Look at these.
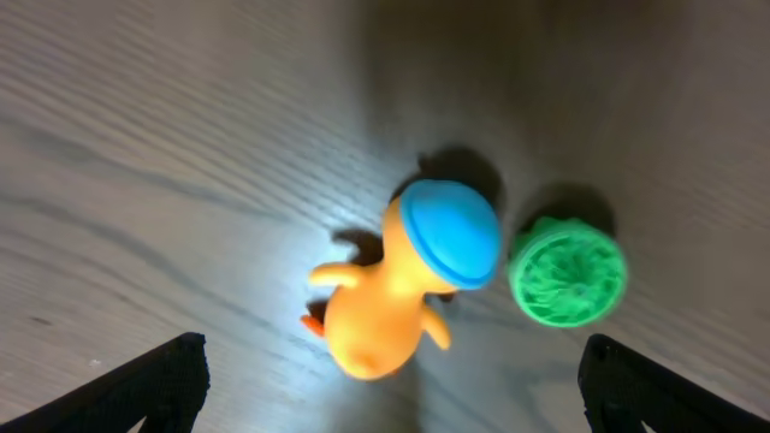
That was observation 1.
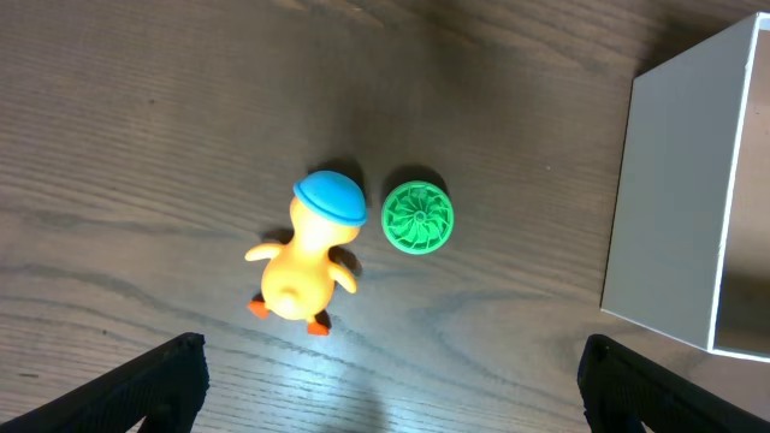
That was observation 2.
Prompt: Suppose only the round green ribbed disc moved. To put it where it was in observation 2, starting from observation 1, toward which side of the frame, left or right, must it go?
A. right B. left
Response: B

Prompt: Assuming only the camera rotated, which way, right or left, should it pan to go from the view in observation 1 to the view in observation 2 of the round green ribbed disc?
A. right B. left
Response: A

